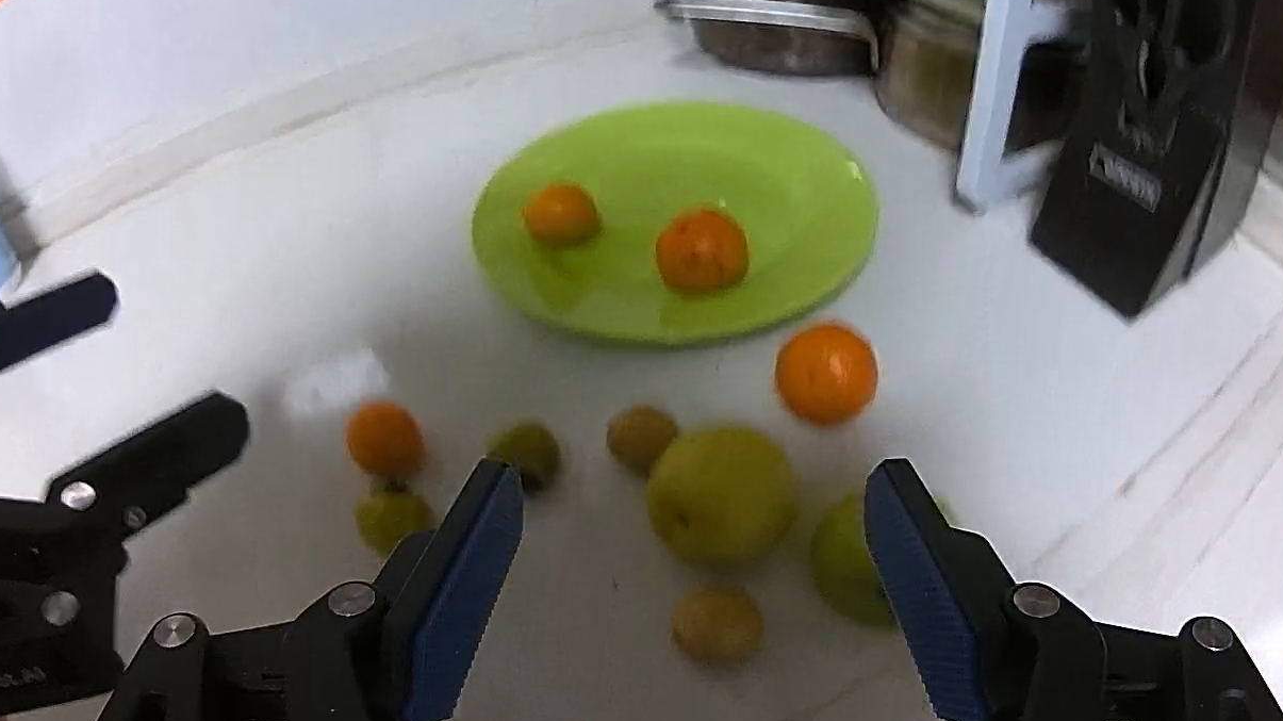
> If the small green fruit near (840, 561) gets towed away from the middle of the image, which side goes first, right or left?
[A] right
[B] left
[A] right
> Suppose a radar at the camera lens pinged once. Would the echo off the small green fruit near (840, 561) arrive before the echo off the bigger orange near (704, 248)?
[A] yes
[B] no
[A] yes
> Of two statements, 'the small green fruit near (840, 561) is left of the centre' and 'the small green fruit near (840, 561) is right of the centre', which is true, the first or the second?
[A] the second
[B] the first
[A] the second
> Scanning the photo from top to bottom, which of the bigger orange near (704, 248) or the small green fruit near (840, 561) would you reach last?
[A] the small green fruit
[B] the bigger orange
[A] the small green fruit
